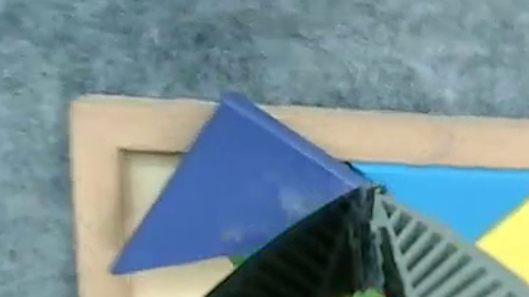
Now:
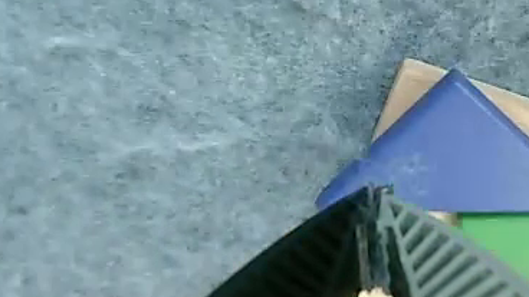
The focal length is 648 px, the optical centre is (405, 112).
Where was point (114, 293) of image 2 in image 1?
out of view
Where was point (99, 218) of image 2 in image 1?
out of view
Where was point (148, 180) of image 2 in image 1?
out of view
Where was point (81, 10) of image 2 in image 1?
out of view
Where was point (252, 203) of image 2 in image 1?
out of view
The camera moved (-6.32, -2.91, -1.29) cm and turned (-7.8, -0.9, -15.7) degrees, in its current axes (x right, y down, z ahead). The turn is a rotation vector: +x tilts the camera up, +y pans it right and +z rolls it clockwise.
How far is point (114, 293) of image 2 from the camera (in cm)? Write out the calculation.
Match in image 1: out of view, so can't triangulate
Estimated depth ≈ 18.8 cm
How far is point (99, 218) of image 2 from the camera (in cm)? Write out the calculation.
Match in image 1: out of view, so can't triangulate
Estimated depth ≈ 17.8 cm
